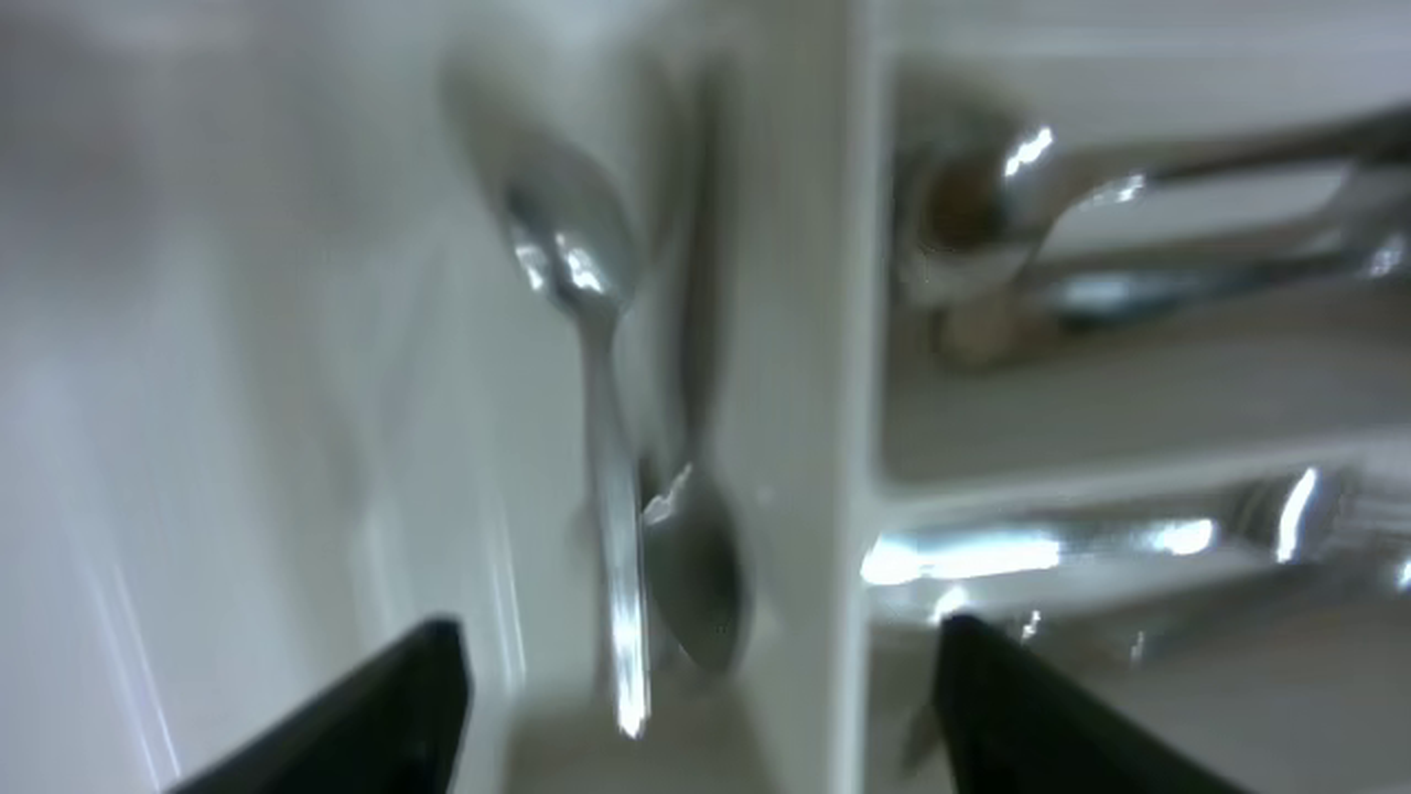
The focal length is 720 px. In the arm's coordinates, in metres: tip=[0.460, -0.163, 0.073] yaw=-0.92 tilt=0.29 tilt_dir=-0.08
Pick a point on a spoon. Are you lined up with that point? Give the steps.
Spoon: pixel (565, 219)
Going straight down, the gripper lands at: (639, 463)
Gap right in the image ~ -0.015 m
Gap up in the image ~ 0.056 m
Image right, in the arm's axes = (cos(yaw), sin(yaw)) = (cos(-0.92), sin(-0.92)) = (0.606, -0.796)
Image up, in the arm's axes = (-sin(yaw), cos(yaw)) = (0.796, 0.606)
Move = gap right * image right + gap up * image up = -0.015 * (0.606, -0.796) + 0.056 * (0.796, 0.606) = (0.035, 0.046) m
Goal = tip + move = (0.460, -0.163) + (0.035, 0.046) = (0.495, -0.117) m
Length of the move = sqrt(0.035**2 + 0.046**2) = 0.058 m
Lined up (within 0.02 m)? 0.058 >= 0.02, so no
